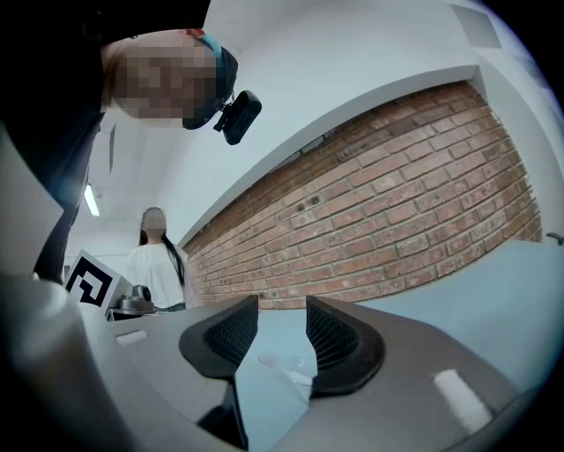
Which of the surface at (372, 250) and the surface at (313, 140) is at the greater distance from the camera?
The surface at (313, 140)
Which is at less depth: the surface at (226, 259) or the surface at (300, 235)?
The surface at (300, 235)
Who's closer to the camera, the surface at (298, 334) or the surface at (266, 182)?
The surface at (298, 334)
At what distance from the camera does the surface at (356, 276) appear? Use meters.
0.429m
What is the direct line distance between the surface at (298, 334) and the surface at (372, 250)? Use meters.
0.387m
